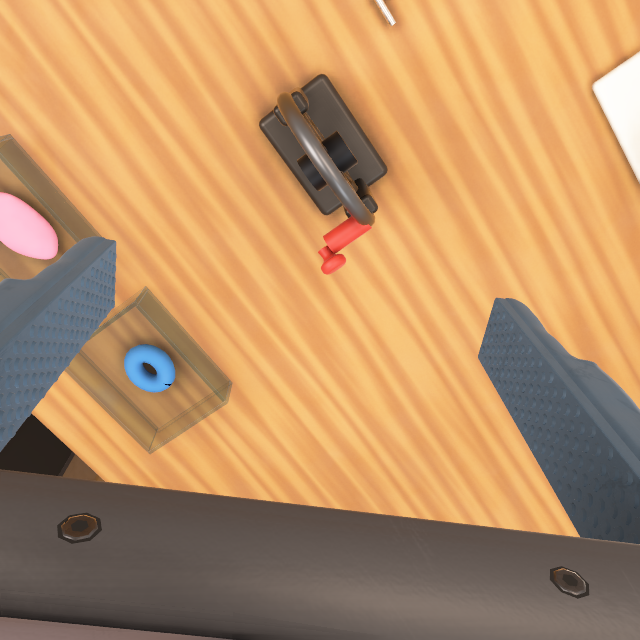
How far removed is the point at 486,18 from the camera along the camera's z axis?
0.487 meters

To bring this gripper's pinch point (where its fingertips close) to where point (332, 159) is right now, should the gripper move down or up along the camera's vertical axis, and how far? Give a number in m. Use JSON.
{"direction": "up", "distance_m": 0.108}

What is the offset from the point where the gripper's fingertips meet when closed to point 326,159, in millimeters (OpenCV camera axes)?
(9, -97, 182)

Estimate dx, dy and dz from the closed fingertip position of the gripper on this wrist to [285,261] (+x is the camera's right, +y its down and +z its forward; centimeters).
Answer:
(-2.7, -4.8, 35.5)

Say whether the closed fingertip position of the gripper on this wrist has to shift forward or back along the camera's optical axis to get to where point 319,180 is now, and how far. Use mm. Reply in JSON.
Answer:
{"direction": "forward", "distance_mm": 230}

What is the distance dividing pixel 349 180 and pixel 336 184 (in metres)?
0.090

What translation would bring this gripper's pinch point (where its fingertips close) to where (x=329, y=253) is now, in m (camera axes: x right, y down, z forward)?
(0.012, -0.042, 0.236)

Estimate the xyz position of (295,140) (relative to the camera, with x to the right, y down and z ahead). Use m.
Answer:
(-0.021, -0.151, 0.506)

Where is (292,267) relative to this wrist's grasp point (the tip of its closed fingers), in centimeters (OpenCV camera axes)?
(-2.1, -4.3, 35.8)

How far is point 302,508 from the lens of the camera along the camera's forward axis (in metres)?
0.078

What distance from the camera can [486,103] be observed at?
0.513 metres

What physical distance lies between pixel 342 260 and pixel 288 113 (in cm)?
10.8

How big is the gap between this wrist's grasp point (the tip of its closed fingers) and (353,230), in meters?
0.237

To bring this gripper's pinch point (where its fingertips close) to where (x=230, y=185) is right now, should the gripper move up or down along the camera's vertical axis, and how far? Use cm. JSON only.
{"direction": "up", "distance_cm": 11.3}

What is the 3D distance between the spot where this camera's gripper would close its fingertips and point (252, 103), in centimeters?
35.1

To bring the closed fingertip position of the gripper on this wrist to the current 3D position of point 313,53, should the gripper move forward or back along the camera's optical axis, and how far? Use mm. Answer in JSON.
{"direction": "forward", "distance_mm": 286}

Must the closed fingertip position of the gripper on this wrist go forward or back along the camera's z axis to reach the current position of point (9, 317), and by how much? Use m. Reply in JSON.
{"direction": "back", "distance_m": 0.073}

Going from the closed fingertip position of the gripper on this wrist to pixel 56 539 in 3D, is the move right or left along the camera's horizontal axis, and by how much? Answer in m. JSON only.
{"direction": "left", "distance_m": 0.024}

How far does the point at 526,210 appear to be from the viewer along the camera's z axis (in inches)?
21.65

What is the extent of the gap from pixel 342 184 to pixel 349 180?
88 millimetres
